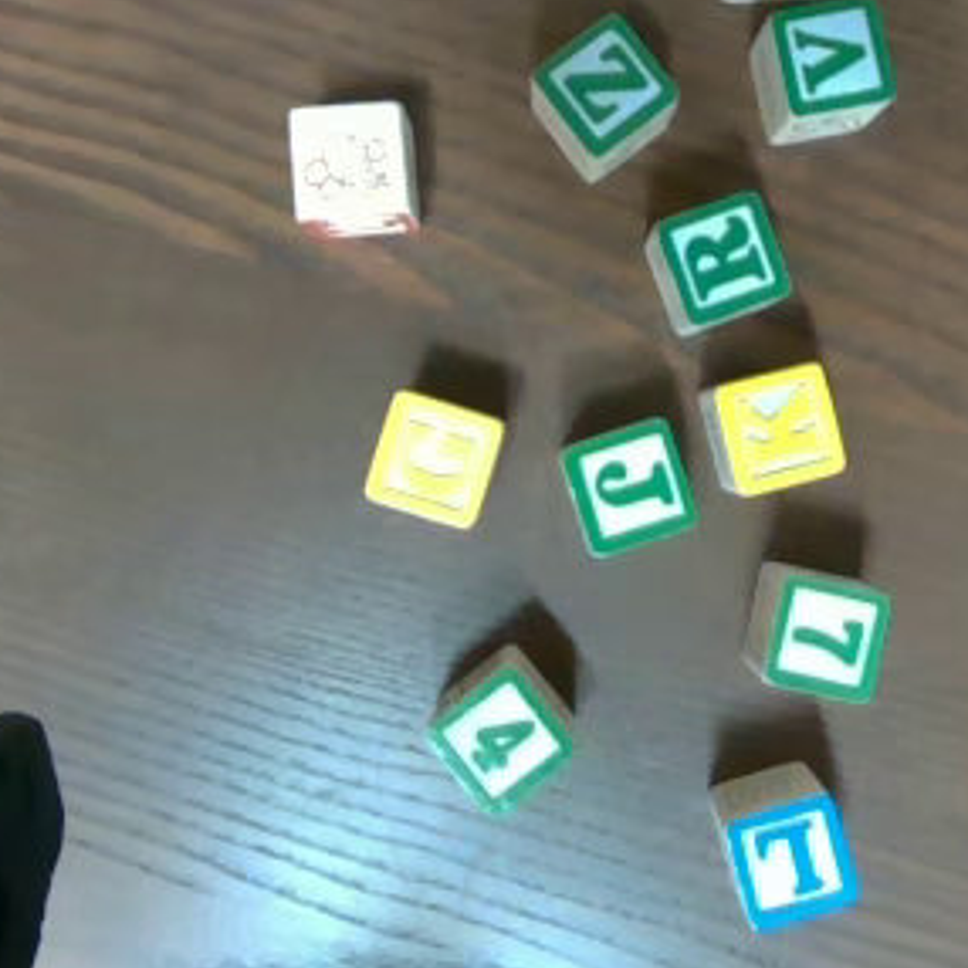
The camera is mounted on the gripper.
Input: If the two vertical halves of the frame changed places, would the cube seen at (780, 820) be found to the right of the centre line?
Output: no
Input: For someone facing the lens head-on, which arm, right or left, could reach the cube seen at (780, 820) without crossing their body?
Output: left
